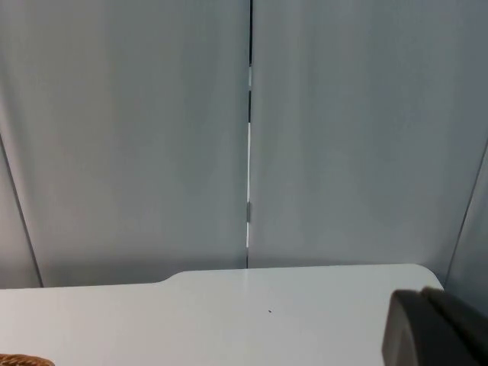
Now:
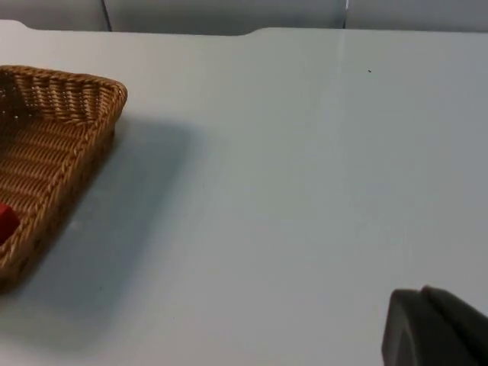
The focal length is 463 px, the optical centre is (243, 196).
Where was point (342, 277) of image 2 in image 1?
out of view
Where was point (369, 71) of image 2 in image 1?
[270, 311]
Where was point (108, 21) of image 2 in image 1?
[38, 272]
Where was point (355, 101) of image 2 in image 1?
[261, 343]
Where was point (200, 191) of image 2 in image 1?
out of view
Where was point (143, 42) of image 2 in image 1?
[71, 296]
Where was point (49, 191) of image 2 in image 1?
out of view
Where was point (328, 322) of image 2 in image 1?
out of view
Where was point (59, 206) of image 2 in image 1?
out of view
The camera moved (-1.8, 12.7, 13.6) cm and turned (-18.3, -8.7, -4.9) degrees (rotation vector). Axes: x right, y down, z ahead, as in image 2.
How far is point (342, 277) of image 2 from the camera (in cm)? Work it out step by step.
Match in image 1: out of view, so can't triangulate
Depth by eye ≈ 45.3 cm
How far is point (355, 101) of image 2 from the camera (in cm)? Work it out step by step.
Match in image 1: (261, 343)
Lens distortion: small
Corrected for the turn = (261, 343) rotated by (18.3, 8.7, 4.9) degrees = (324, 195)
Shift in y = 195 − 101 = 94 px
Pixels from centre = 195 − 196 = -1 px
Depth = (focal length × move down − pixels from centre × move ahead) / shift = (463 × 12.7 − (-1) × 13.6) / 94 = (5880.1 − (-13.6)) / 94 = 5893.7 / 94 = 62.7 cm
